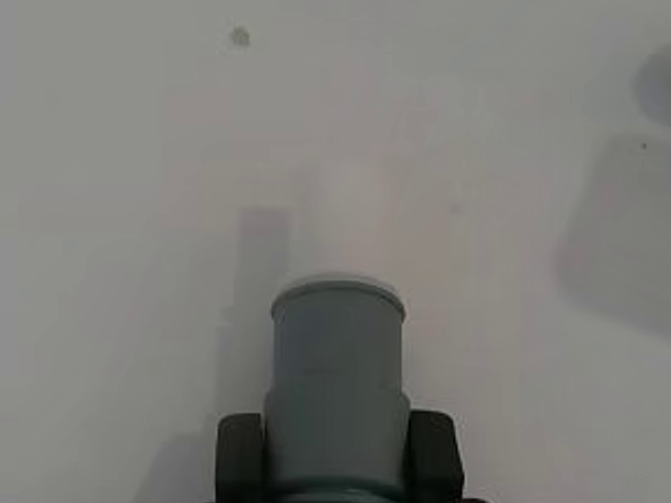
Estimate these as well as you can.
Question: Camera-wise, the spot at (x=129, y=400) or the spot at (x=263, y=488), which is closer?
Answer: spot at (x=263, y=488)

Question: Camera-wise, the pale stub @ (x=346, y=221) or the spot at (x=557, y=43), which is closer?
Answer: pale stub @ (x=346, y=221)

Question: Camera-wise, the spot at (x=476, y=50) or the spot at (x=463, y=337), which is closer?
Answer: spot at (x=463, y=337)

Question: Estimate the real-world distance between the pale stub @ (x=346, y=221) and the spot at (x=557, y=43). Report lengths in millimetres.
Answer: 88

